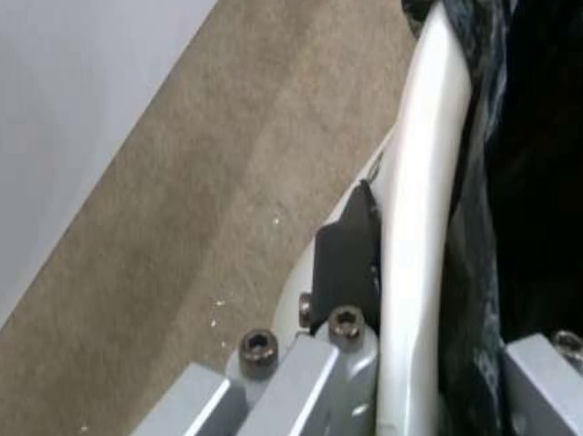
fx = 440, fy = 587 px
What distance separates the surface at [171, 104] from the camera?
approx. 63.5 centimetres

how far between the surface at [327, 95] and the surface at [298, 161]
approx. 12.1 centimetres

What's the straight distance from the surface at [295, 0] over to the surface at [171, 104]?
approx. 29.2 centimetres

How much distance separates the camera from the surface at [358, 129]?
approx. 73.4 centimetres

